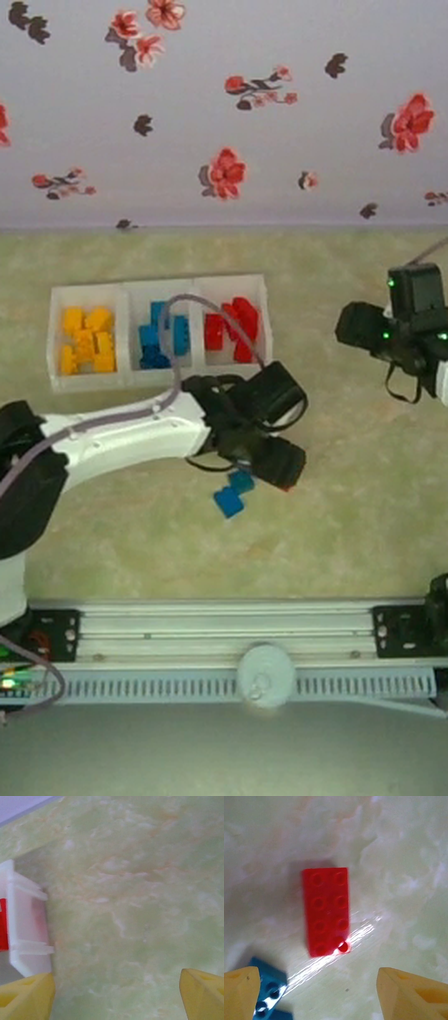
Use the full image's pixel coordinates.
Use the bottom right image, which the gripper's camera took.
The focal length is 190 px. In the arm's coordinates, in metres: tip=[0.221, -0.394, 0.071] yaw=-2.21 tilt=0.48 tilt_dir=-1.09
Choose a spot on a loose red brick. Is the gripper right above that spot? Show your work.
Loose red brick: at (325, 911)
Going straight down, the gripper lands at: (306, 943)
Offset right in the image ≈ 0.013 m
Offset up in the image ≈ 0.023 m
Image right, in the arm's axes = (cos(yaw), sin(yaw)) = (cos(-2.21), sin(-2.21)) = (-0.597, -0.803)
Image up, in the arm's axes = (-sin(yaw), cos(yaw)) = (0.803, -0.597)
Move = offset right × image right + offset up × image up = 0.013 × (-0.597, -0.803) + 0.023 × (0.803, -0.597) = (0.011, -0.024) m
New position = tip + move = (0.221, -0.394) + (0.011, -0.024) = (0.232, -0.418) m
Length of the move = √(0.011² + (-0.024)²) = 0.026 m
Lined up (within 0.02 m)? 0.026 ≥ 0.02, so no
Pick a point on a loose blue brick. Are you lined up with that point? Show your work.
Loose blue brick: at (266, 979)
Going straight down, the gripper lands at: (306, 943)
Offset right in the image ≈ -0.029 m
Offset up in the image ≈ -0.025 m
Image right, in the arm's axes = (cos(yaw), sin(yaw)) = (cos(-2.21), sin(-2.21)) = (-0.597, -0.803)
Image up, in the arm's axes = (-sin(yaw), cos(yaw)) = (0.803, -0.597)
Move = offset right × image right + offset up × image up = -0.029 × (-0.597, -0.803) + (-0.025) × (0.803, -0.597) = (-0.003, 0.038) m
New position = tip + move = (0.221, -0.394) + (-0.003, 0.038) = (0.218, -0.356) m
Length of the move = √((-0.003)² + 0.038²) = 0.038 m
Lined up (within 0.02 m)? 0.038 ≥ 0.02, so no
